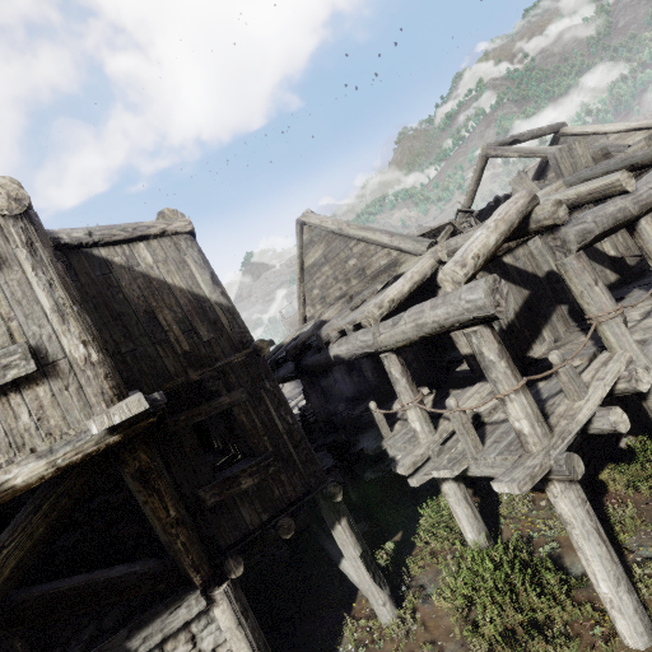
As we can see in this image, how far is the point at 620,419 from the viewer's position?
5.46 metres

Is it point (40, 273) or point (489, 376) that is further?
point (489, 376)

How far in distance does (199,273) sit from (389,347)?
3667 millimetres

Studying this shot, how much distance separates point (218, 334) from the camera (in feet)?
23.4

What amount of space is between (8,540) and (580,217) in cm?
888

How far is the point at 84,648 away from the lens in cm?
537

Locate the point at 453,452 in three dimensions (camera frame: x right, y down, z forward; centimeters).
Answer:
(216, 213, 703)

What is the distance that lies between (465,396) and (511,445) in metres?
2.33

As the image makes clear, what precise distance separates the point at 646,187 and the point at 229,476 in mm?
9125

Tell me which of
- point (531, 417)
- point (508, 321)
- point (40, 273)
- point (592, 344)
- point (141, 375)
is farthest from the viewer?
point (508, 321)

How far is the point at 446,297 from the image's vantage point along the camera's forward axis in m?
6.02

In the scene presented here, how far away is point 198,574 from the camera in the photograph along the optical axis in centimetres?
578

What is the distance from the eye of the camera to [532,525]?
790cm

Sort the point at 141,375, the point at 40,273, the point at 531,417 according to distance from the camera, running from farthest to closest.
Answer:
the point at 141,375 → the point at 531,417 → the point at 40,273

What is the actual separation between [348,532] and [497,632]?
101 inches

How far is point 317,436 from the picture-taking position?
1211 cm

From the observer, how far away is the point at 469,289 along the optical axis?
561cm

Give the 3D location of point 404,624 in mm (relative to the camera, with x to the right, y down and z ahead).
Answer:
(1361, 5189, 7336)

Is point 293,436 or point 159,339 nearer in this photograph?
point 159,339

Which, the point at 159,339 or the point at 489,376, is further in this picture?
the point at 159,339

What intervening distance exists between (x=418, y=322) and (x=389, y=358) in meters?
1.50

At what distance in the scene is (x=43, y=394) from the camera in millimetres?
3958

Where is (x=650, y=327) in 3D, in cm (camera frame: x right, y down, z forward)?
(549, 2, 702)
